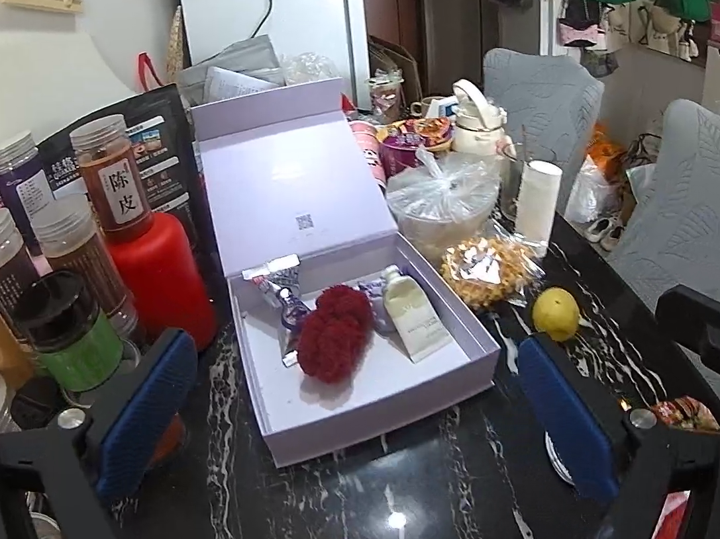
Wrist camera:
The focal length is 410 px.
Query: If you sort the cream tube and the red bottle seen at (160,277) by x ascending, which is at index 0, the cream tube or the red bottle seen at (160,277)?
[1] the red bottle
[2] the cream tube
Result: 1
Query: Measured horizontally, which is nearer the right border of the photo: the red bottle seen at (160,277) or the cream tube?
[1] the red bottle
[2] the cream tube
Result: 2
